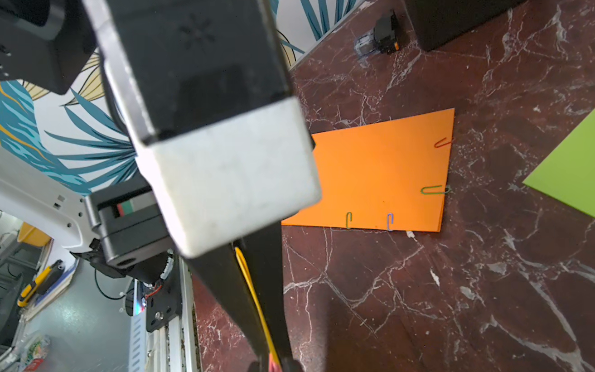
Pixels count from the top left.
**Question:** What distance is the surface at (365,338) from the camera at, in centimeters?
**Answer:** 30.1 centimeters

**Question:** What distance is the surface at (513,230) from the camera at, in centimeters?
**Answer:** 28.7 centimeters

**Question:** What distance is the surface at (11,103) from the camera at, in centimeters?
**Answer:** 56.1 centimeters

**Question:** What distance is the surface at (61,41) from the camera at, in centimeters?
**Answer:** 13.7 centimeters

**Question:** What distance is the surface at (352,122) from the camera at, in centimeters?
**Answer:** 46.5 centimeters

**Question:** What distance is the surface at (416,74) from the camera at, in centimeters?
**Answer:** 44.2 centimeters

